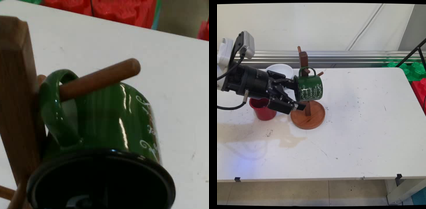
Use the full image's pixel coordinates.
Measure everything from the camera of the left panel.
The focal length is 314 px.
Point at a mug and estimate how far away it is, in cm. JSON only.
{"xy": [108, 130], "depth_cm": 17.8}
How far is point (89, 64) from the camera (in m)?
0.621
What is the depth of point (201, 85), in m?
0.600
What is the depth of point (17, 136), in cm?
18.5
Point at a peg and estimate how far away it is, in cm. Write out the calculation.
Position in the image: (99, 79)
Edge pixels: (60, 94), (139, 64)
Size in pixels = sqrt((139 - 60)**2 + (94 - 64)**2) = 85 px
True size ~ 4.5 cm
Distance = focal length * true size / size in pixels = 314 * 4.5 / 85 = 16.6 cm
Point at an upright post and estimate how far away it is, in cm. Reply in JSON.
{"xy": [9, 88], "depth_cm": 15.6}
